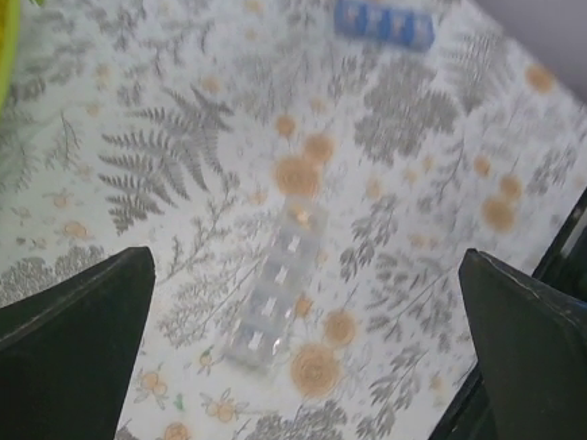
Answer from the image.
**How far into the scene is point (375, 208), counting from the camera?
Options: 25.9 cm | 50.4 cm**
50.4 cm

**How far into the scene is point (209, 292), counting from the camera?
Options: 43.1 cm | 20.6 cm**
43.1 cm

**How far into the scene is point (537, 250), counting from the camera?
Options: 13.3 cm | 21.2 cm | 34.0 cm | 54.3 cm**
54.3 cm

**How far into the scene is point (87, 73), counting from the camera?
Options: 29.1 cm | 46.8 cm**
46.8 cm

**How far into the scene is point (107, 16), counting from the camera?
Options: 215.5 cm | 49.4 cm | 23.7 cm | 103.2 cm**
49.4 cm

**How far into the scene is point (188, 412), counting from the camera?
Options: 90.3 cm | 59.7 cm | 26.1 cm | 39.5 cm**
39.5 cm

